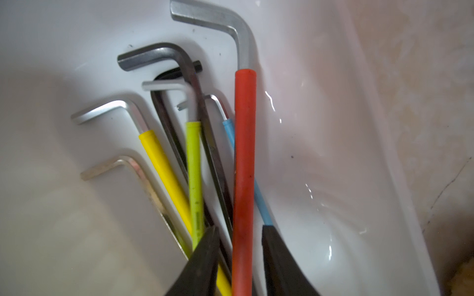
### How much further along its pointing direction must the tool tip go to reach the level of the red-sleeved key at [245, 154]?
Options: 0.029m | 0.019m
0.029m

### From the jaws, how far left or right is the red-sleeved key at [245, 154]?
right: 0.004m

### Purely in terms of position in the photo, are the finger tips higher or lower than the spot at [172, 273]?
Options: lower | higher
higher

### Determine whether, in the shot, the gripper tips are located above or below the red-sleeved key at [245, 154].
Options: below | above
below

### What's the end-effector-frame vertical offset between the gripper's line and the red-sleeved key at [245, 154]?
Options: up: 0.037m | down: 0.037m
up: 0.037m

